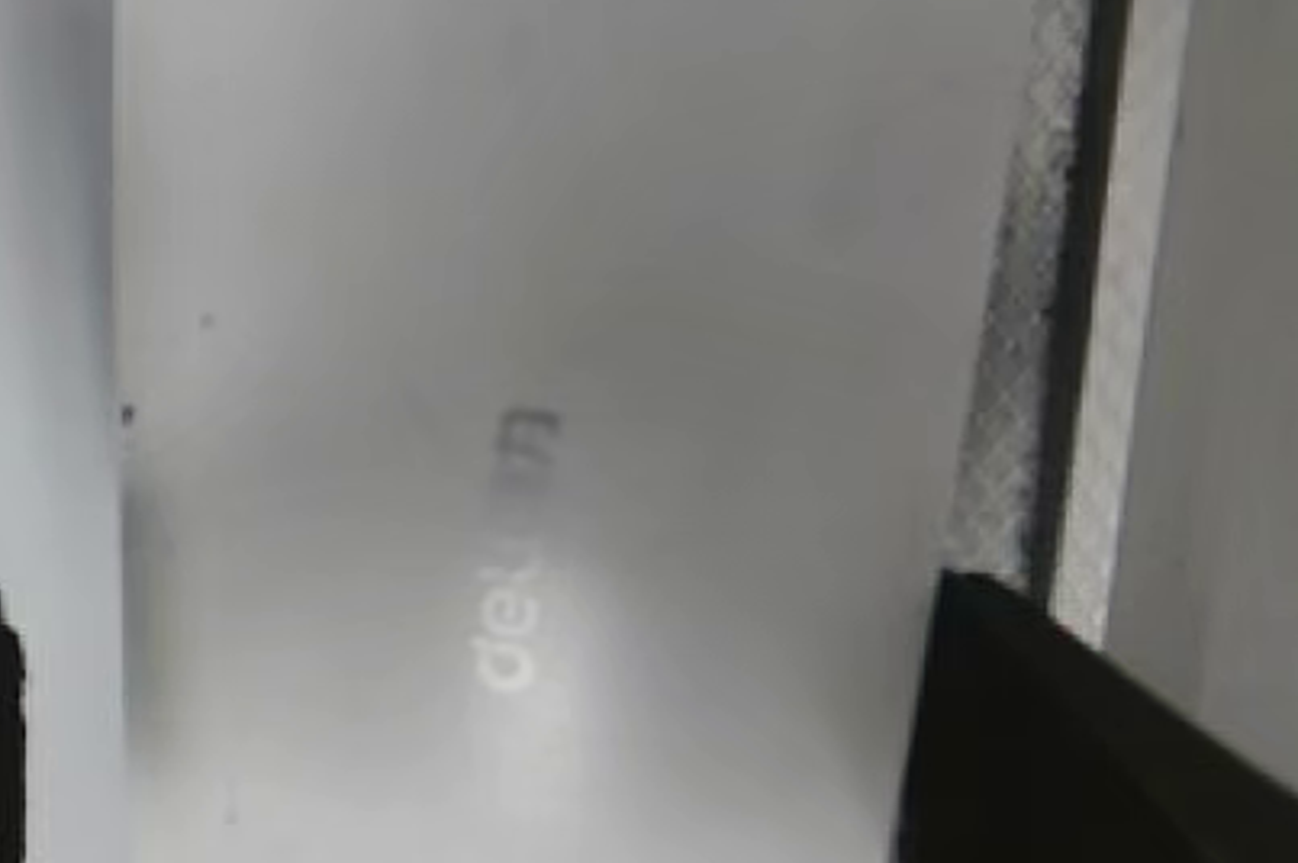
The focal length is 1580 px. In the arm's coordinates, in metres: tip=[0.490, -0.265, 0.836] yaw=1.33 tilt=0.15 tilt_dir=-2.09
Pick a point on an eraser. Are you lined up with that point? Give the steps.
Eraser: at (558, 381)
Going straight down, the gripper lands at: (455, 685)
Offset right in the picture ≈ 0.007 m
Offset up in the picture ≈ 0.026 m
Picture right, in the arm's axes = (cos(yaw), sin(yaw)) = (cos(1.33), sin(1.33)) = (0.238, 0.971)
Picture up, in the arm's axes = (-sin(yaw), cos(yaw)) = (-0.971, 0.238)
Move = offset right × picture right + offset up × picture up = 0.007 × (0.238, 0.971) + 0.026 × (-0.971, 0.238) = (-0.024, 0.013) m
Target = tip + move = (0.490, -0.265) + (-0.024, 0.013) = (0.466, -0.252) m
Distance to move = √((-0.024)² + 0.013²) = 0.027 m
Lined up (within 0.02 m)? 0.027 ≥ 0.02, so no
